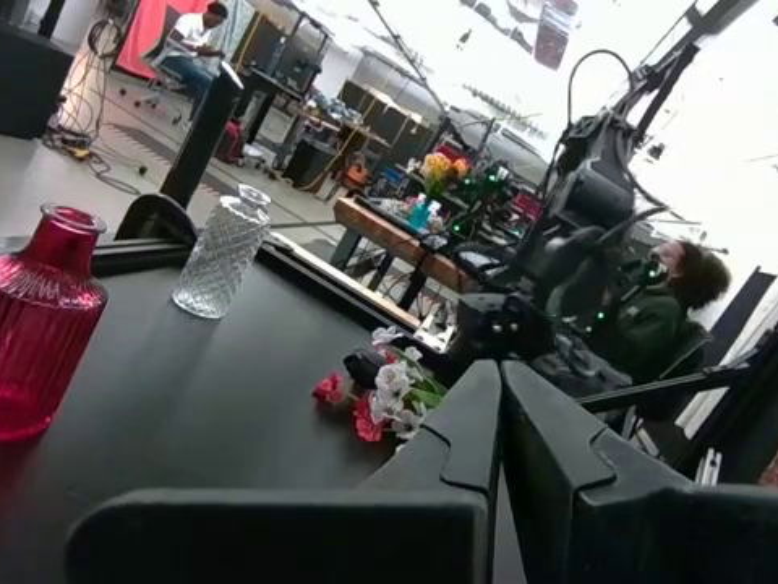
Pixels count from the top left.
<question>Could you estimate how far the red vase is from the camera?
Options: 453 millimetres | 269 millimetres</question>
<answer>269 millimetres</answer>
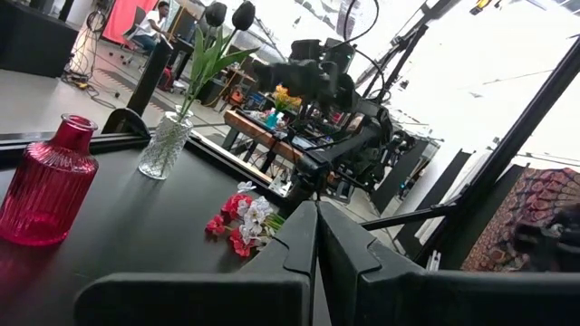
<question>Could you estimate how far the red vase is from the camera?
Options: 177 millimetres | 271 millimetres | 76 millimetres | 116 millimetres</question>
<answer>271 millimetres</answer>
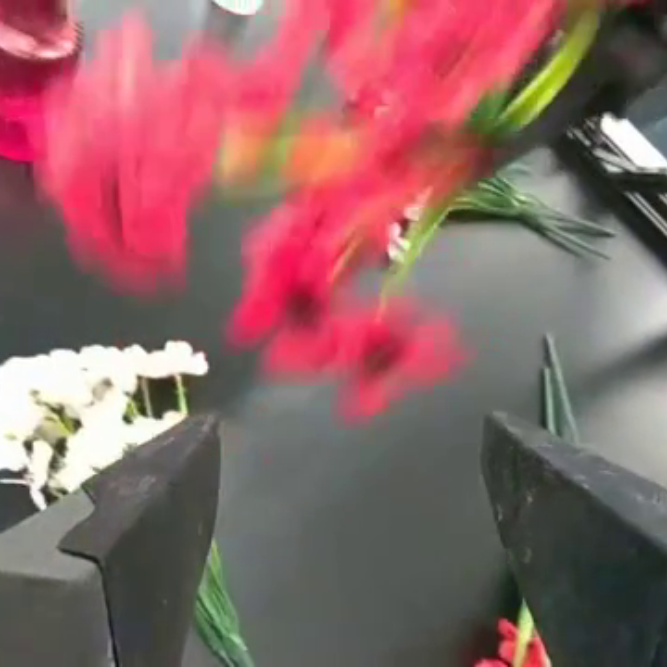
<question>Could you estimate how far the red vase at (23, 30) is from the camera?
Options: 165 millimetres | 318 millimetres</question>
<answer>318 millimetres</answer>
